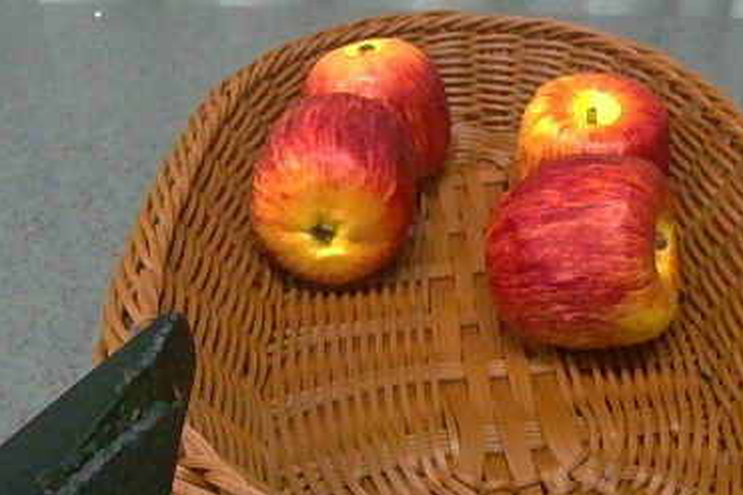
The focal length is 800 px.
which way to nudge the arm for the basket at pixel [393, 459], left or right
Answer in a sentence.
The basket at pixel [393, 459] lies to the gripper's left.
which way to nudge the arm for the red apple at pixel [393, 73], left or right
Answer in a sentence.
The red apple at pixel [393, 73] lies to the gripper's left.
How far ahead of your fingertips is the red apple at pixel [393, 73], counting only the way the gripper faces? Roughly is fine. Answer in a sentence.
Along the gripper's pointing direction, the red apple at pixel [393, 73] lies ahead of the fingertips by 248 millimeters.
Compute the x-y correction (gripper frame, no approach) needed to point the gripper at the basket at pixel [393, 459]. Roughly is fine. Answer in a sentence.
To center the basket at pixel [393, 459] on the tool axis, the gripper moves 25 millimeters to the left and 138 millimeters down.
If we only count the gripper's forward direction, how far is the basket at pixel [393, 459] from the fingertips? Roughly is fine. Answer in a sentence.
Along where the gripper points, the separation between its tips and the basket at pixel [393, 459] is 92 millimeters.
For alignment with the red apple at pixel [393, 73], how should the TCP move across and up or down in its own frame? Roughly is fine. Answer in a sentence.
In the gripper frame, pointing the fingers straight at the red apple at pixel [393, 73] calls for a shift of 31 millimeters to the left and 77 millimeters down.
